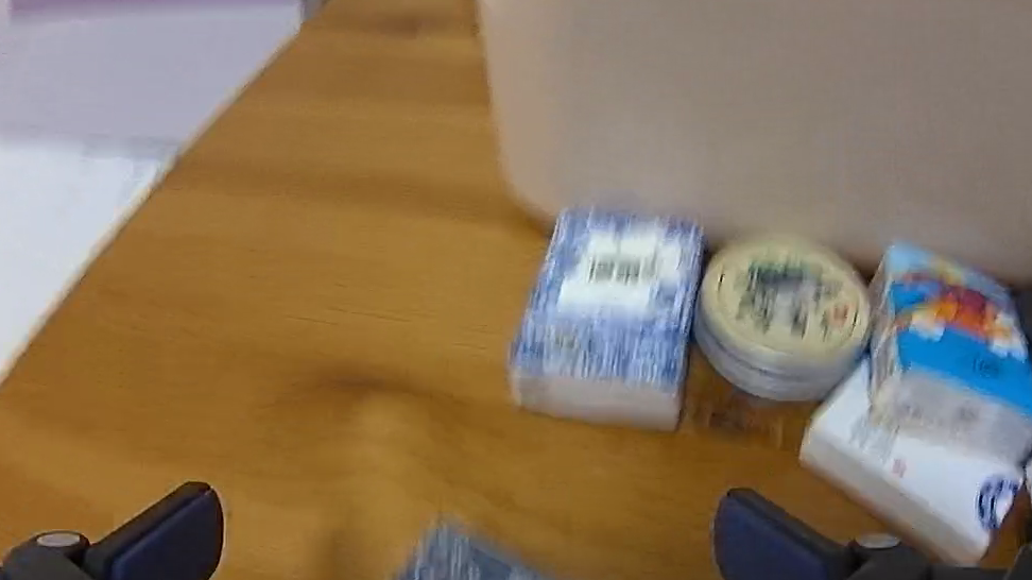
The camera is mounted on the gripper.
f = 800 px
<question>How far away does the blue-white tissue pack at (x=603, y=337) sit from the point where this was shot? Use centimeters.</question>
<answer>21.2 cm</answer>
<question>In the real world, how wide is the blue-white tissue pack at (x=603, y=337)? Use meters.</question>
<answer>0.045 m</answer>
